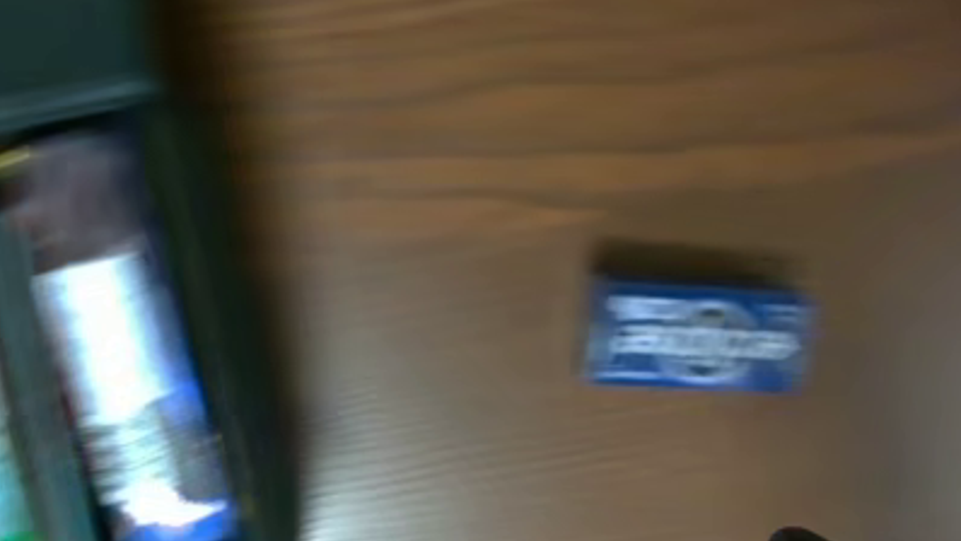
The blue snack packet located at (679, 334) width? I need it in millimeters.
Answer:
36 mm.
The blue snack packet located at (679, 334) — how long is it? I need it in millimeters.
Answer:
81 mm.
